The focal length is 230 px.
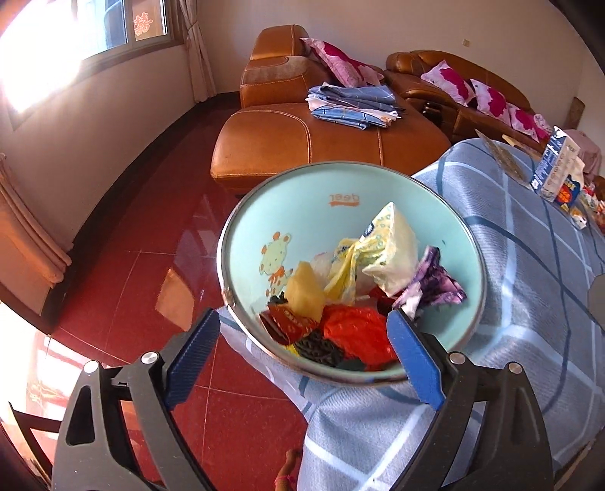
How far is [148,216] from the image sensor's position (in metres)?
1.05

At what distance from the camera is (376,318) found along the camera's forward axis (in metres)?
0.20

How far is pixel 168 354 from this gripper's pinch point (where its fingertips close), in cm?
7.9

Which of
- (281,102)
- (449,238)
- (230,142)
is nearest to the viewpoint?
(449,238)

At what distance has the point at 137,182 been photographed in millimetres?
1269

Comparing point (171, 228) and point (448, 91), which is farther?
point (448, 91)

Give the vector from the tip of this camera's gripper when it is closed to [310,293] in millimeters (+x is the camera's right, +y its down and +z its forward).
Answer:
(8, 10, 102)

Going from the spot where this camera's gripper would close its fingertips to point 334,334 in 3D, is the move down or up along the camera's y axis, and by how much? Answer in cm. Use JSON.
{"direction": "down", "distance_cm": 3.6}

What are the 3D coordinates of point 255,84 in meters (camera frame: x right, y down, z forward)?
(-0.225, -0.779, 0.891)

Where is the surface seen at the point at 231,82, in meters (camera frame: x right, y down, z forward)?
(-0.778, -1.802, 1.981)

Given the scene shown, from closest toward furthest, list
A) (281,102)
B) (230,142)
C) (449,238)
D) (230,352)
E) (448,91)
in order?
(449,238) < (230,352) < (230,142) < (281,102) < (448,91)

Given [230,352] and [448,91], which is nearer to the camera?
[230,352]

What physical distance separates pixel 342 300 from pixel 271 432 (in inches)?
22.00

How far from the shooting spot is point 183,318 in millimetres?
719

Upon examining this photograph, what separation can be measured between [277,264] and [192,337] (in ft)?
0.70

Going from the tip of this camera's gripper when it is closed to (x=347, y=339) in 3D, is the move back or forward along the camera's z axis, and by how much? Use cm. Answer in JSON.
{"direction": "forward", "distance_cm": 5.2}

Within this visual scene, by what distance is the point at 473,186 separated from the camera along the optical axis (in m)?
0.21

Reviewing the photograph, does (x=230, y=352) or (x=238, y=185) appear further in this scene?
(x=238, y=185)

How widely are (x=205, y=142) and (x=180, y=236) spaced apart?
0.97 metres

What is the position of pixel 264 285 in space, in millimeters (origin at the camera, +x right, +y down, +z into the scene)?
(-45, 44, 273)

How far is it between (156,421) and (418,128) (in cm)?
105.0

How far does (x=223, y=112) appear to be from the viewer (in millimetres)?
1953

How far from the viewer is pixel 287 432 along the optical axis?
50.7 centimetres

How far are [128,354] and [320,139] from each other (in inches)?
41.20

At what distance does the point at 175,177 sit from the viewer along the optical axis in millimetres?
1268

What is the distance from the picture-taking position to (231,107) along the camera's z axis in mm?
2053

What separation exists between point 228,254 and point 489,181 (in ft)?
1.01
